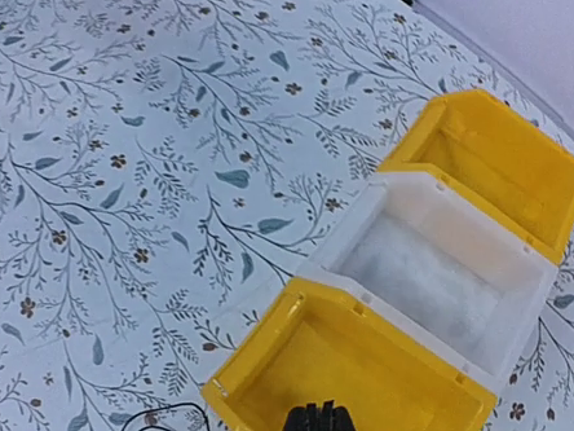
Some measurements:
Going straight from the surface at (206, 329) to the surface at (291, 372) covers 3.1 inches.
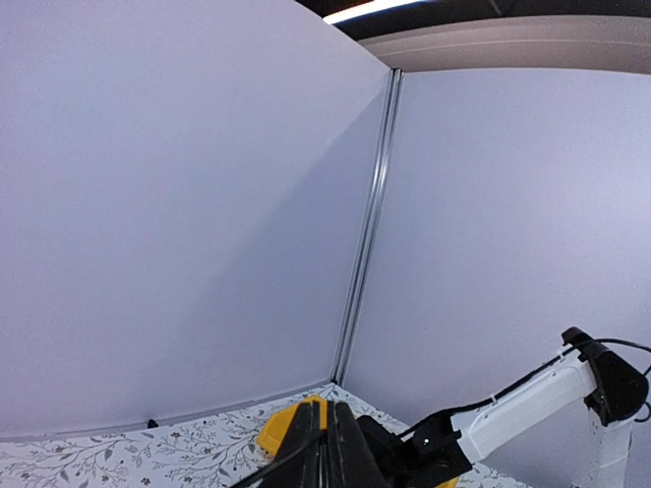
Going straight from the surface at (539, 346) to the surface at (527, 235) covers 9.7 inches.
